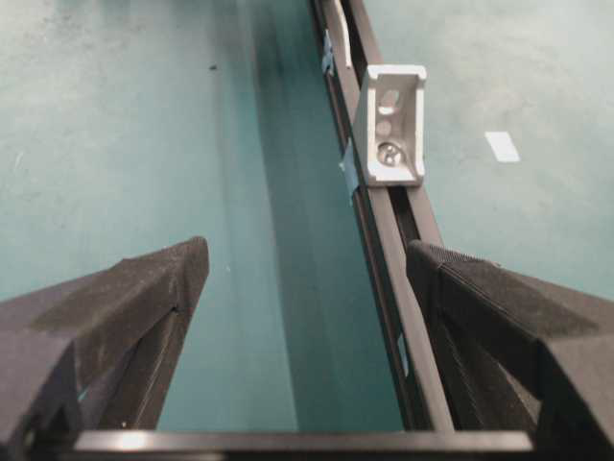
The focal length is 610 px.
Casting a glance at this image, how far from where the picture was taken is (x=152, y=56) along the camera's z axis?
0.28 m

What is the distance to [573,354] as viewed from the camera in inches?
3.60

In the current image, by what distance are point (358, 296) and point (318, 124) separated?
0.09 metres

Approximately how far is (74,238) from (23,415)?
140 millimetres

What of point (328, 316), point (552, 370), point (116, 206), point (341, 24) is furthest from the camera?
point (341, 24)

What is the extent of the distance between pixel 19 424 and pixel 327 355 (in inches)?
4.90

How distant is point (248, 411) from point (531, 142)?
6.87 inches

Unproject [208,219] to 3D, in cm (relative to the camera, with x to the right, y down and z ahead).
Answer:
(-3.3, -0.2, 22.9)

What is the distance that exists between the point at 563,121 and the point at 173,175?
0.590 feet

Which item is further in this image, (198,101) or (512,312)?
(198,101)

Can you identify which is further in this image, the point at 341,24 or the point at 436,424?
the point at 341,24

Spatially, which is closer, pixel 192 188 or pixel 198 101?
pixel 192 188

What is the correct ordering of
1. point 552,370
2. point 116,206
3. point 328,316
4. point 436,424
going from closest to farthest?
1. point 552,370
2. point 436,424
3. point 328,316
4. point 116,206

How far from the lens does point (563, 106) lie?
0.29 m

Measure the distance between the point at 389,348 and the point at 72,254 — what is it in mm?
115

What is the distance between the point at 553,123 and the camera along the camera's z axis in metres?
0.28

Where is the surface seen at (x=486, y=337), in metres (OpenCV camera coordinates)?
(0.038, 0.022, 0.122)

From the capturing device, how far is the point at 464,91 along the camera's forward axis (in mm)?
290

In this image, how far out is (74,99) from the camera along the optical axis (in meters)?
0.26

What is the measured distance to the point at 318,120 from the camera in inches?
10.51

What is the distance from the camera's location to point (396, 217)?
0.20 m

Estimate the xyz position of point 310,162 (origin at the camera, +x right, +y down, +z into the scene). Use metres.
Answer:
(0.006, -0.026, 0.251)

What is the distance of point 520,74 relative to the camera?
30.2 cm
